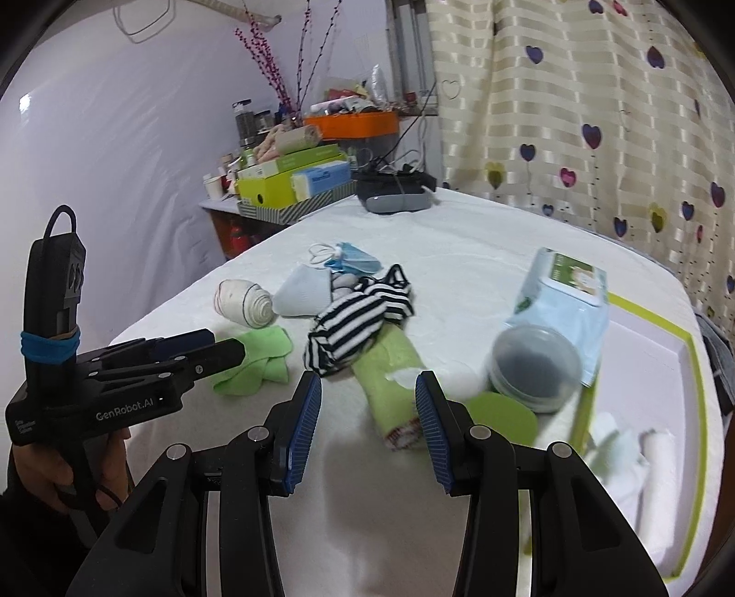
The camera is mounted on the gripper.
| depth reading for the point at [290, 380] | 24 centimeters |
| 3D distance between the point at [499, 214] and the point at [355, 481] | 51 centimeters |
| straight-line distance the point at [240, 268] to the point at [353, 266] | 21 centimeters |
